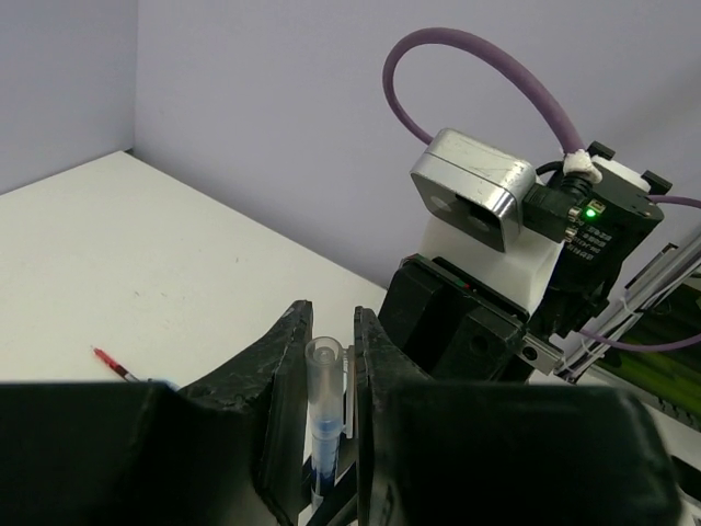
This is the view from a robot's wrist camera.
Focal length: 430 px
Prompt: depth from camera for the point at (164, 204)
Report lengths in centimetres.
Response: 80.4 centimetres

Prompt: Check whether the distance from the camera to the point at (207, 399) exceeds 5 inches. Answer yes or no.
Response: no

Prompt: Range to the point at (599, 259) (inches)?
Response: 8.4 inches

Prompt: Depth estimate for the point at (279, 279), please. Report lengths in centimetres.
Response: 75.5 centimetres

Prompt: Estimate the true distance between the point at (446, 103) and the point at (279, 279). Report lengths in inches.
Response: 15.7 inches

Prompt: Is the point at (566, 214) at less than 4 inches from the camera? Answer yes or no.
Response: no

